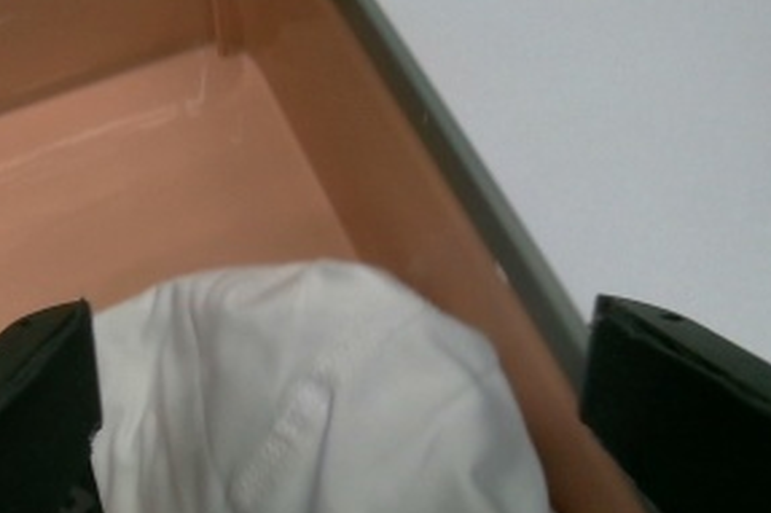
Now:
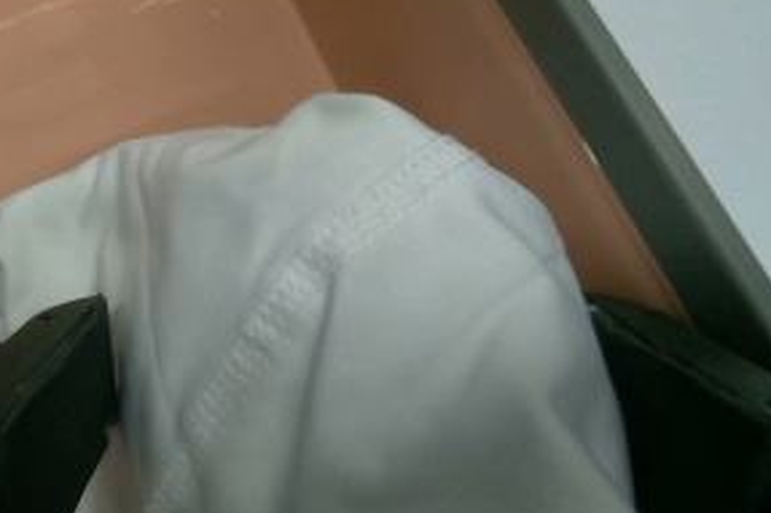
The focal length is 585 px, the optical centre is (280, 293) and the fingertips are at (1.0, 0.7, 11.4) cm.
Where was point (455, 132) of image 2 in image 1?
[418, 279]
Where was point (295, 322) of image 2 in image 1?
[308, 424]
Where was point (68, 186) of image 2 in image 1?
[132, 310]
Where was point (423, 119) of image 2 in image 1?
[394, 272]
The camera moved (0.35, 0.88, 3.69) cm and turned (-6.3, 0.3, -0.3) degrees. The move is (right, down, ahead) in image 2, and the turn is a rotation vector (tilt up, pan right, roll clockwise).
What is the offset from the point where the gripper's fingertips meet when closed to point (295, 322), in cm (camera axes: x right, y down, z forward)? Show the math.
Same point in image 1: (308, 424)
Lens distortion: small
Corrected for the turn = (308, 424) rotated by (6.3, -0.3, 0.3) degrees = (304, 358)
Parallax in y = 358 − 322 = 36 px
Pixels from centre = 358 − 293 = 65 px
Depth = (focal length × move down − pixels from centre × move ahead) / parallax = (585 × 0.88 − 65 × 3.69) / 36 = (514.8 − 239.85) / 36 = 274.95 / 36 = 7.6 cm
Right of the camera = (x − centre x) × depth / focal length = (295 − 280) × 7.6 / 585 = 0.2 cm
Down from the camera = (y − centre y) × depth / focal length = (322 − 293) × 7.6 / 585 = 0.4 cm
From the fingertips = (right, down, depth) − fingertips = (0.2, 0.4, 7.6) − (1.0, 0.7, 11.4) = (-0.8, -0.3, -3.8) cm
Between the fingers? maybe
